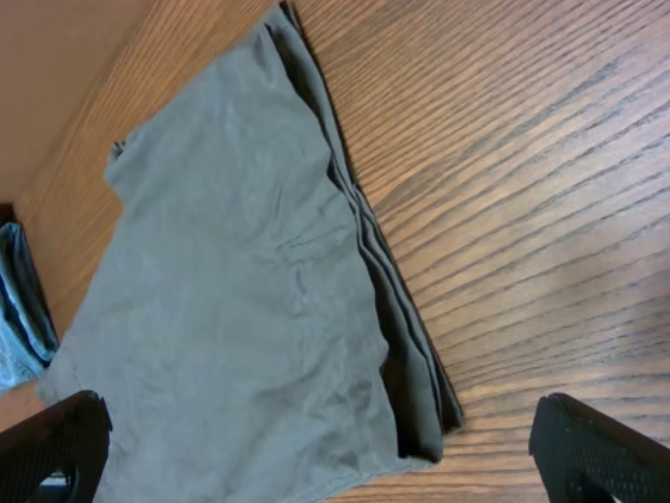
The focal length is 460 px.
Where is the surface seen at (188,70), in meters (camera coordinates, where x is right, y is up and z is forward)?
(-0.119, 0.147, 0.366)

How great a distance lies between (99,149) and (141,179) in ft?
0.303

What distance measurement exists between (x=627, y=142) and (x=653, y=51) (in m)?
0.037

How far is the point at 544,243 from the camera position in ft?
0.727

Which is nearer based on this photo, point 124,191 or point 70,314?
point 124,191

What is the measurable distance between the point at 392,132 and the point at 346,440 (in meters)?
0.193

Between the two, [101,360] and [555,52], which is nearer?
[555,52]

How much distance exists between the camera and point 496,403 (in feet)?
0.795

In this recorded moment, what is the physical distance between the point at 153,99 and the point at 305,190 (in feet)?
0.648

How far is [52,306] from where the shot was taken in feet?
1.874

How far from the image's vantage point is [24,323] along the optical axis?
21.66 inches

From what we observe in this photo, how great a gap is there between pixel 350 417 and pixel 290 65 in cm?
23.2

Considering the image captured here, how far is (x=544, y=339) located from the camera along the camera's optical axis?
0.739 feet

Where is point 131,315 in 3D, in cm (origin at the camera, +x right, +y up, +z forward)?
(-20.5, -6.4, 45.0)

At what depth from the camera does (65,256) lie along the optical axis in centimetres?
53.6

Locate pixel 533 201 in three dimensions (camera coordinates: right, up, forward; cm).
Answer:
(9.6, 2.4, 22.3)

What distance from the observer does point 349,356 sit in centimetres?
29.0

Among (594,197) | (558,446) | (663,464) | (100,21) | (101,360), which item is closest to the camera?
(663,464)

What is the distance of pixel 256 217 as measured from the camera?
1.079 feet

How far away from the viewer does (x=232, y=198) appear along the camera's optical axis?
1.120 ft

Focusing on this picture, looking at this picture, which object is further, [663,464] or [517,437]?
[517,437]

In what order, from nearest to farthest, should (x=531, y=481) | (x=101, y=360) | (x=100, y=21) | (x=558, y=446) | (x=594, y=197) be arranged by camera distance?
(x=558, y=446)
(x=594, y=197)
(x=531, y=481)
(x=100, y=21)
(x=101, y=360)

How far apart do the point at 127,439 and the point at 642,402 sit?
47.1 cm
